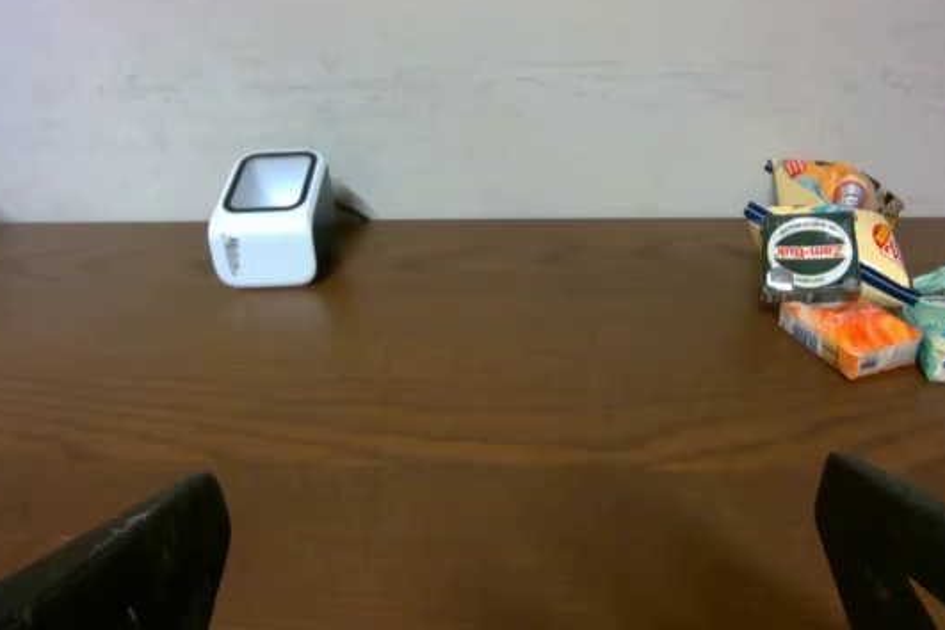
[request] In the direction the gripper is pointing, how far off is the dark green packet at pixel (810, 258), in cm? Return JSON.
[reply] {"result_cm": 32.0}
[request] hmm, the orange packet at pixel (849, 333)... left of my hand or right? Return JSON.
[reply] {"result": "right"}
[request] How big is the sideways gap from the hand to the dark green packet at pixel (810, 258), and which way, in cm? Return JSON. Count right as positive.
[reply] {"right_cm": 21.3}
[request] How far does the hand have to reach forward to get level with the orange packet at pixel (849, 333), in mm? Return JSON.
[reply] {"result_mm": 268}
